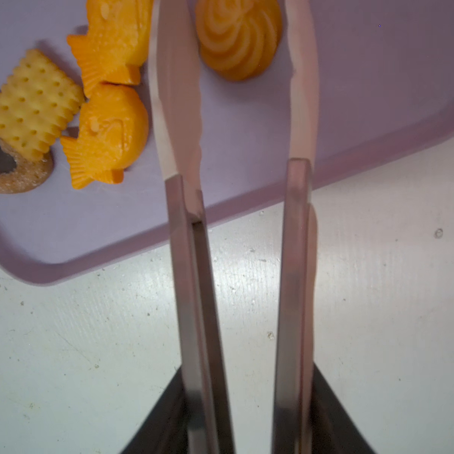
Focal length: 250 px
Input: How do I reposition the tool tip sideways and up or down so it's aimed at the swirl? Round it. Tell me briefly.
Output: 1 cm to the left and 11 cm up.
Input: Please state the horizontal and vertical adjustment that aligns the gripper's axis with the yellow cracker. Round it. Tell me briefly.
Output: Translate 13 cm to the left and 8 cm up.
Input: Should the end effector go left or right so it's aligned with the heart-centred round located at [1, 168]? Tell me briefly.
Output: Left, I think.
Input: What's the camera's distance to the heart-centred round? Round it. Tell me briefly.
Output: Looks like 16 cm.
Input: How far is the swirl from me, looking through this camera? Round it. Tell me briefly.
Output: Roughly 12 cm.
Input: Looking at this wrist-camera photo, should the end effector go up or down to be pointed right at the heart-centred round? Tell me briefly.
Output: Shift up, then it points at the heart-centred round.
